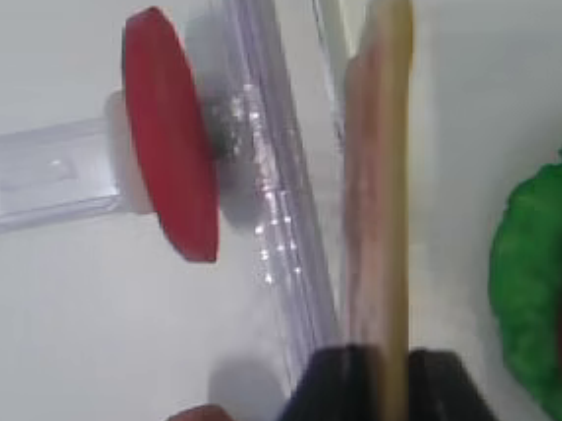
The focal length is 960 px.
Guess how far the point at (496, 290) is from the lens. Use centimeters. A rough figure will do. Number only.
33
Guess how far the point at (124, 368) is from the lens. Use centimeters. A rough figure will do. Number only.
36
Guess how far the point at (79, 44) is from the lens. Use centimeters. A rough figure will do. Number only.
35
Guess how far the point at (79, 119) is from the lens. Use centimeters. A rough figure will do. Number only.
35
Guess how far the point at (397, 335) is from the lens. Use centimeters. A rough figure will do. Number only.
10
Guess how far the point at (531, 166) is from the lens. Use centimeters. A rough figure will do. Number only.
34
